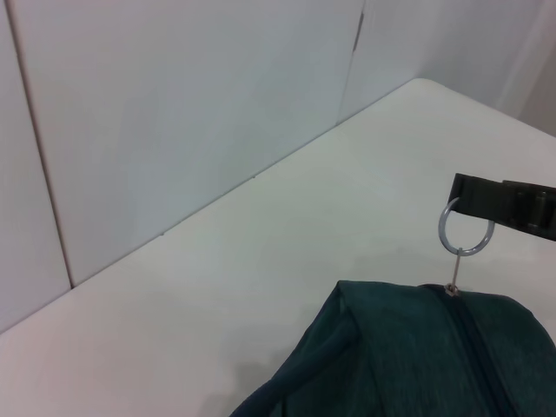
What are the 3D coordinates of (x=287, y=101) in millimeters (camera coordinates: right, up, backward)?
(15, 116, -554)

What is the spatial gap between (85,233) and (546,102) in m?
1.336

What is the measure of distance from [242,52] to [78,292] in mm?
248

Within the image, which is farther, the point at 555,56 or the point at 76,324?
the point at 555,56

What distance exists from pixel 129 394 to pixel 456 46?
0.716 m

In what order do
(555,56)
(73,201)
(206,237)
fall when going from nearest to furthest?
(73,201)
(206,237)
(555,56)

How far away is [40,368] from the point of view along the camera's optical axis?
402mm

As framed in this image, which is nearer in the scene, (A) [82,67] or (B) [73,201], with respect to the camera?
(A) [82,67]

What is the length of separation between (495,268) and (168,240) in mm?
329

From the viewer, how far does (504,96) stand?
4.115 ft

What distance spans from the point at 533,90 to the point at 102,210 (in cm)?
130.3

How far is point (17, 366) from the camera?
40.1 centimetres

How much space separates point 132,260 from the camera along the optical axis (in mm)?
486

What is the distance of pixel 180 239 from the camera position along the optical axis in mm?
511

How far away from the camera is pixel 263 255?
510mm

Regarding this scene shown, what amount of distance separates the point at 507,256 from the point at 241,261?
0.916 ft

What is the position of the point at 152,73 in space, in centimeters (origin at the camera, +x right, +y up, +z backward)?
(-8.8, 10.1, -38.9)

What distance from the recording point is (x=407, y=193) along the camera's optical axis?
0.607m

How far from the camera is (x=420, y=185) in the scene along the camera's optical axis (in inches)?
24.43

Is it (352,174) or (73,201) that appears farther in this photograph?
(352,174)

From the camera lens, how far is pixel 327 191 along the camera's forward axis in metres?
0.591

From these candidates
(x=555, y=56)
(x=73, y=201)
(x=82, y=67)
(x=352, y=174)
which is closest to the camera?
(x=82, y=67)

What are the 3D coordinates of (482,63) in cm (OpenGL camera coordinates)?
(38.7, 27.3, -98.6)
